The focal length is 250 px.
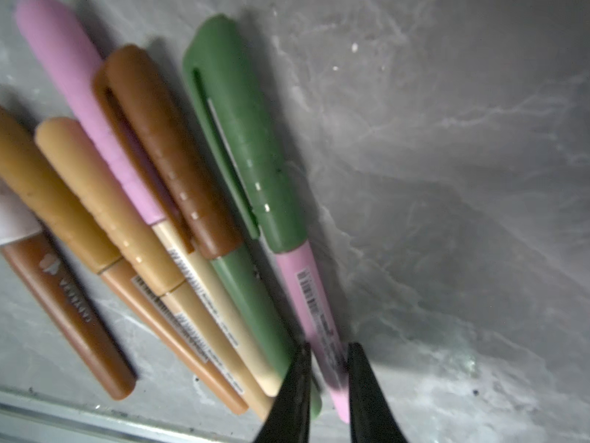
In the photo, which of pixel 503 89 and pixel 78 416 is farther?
pixel 78 416

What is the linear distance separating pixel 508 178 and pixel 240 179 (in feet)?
0.26

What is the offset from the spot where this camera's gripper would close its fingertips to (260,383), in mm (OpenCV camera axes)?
(-25, 14, 11)

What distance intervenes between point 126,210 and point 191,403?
0.338ft

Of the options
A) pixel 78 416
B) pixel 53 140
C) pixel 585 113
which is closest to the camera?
pixel 585 113

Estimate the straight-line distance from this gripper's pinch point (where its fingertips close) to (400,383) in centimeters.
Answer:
3.7

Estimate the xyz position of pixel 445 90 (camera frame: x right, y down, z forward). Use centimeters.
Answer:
(4.0, -3.3, 6.1)

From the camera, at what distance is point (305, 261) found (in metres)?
0.08

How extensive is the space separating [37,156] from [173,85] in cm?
5.1

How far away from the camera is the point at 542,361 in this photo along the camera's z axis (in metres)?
0.08

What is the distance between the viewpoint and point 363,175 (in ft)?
0.24

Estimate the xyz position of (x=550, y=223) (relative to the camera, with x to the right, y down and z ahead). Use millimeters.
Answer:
(78, 1, 66)

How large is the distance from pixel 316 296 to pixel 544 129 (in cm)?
8.0

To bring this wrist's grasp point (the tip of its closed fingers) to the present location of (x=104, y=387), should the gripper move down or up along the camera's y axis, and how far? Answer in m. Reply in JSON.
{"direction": "down", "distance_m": 0.023}

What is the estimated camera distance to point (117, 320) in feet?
0.41

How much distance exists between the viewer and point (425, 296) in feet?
0.28

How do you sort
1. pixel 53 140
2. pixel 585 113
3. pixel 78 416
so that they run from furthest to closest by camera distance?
pixel 78 416, pixel 53 140, pixel 585 113

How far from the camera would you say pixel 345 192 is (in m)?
0.08

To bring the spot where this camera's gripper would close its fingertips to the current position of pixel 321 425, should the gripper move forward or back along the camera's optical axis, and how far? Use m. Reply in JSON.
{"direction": "back", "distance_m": 0.036}

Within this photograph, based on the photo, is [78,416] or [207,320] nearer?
[207,320]

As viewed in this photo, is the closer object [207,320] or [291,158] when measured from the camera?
[291,158]

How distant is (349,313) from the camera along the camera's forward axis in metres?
0.09

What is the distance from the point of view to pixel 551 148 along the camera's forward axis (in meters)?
0.06

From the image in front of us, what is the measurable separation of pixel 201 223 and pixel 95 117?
38 millimetres

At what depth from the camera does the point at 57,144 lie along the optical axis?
0.267 ft

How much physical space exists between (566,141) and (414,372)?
0.09 meters

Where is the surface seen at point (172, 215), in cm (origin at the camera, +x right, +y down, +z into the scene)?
(-3.6, -0.2, 8.0)
